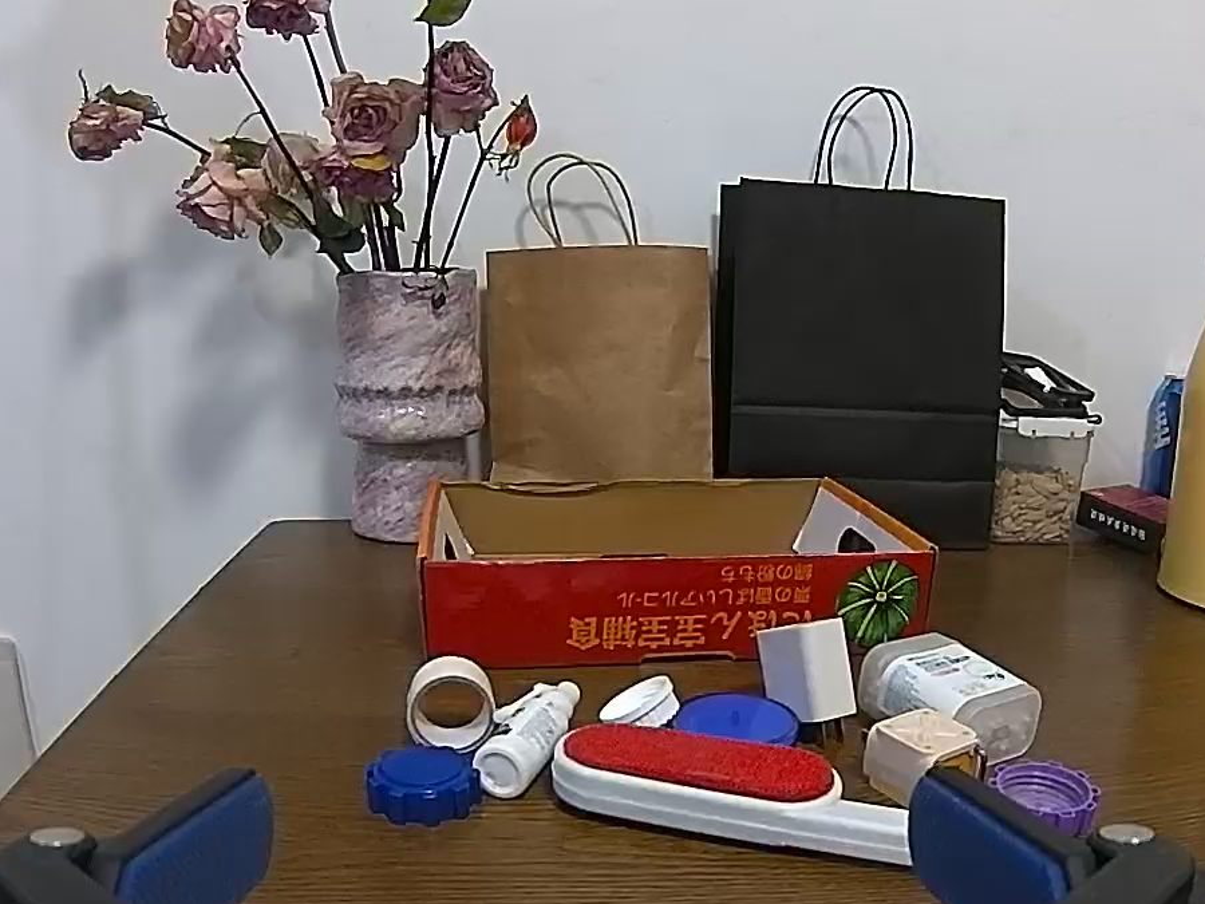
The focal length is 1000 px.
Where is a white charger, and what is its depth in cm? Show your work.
Position in the image: (805, 671)
Endpoints: (799, 624), (815, 733)
Span in the image = √((815 − 799)² + (733 − 624)²) = 110 px
Real span ≈ 5.8 cm
Distance from the camera = focal length × real span ÷ span in the image = 1000 × 5.8 ÷ 110 = 52.7 cm
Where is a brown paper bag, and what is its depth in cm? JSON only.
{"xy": [599, 359], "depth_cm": 89.6}
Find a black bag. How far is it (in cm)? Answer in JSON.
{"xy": [858, 351], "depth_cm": 85.4}
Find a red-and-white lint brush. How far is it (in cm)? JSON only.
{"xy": [718, 784], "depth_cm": 41.9}
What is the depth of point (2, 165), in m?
0.889
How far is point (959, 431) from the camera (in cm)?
86.7
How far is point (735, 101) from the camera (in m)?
0.902
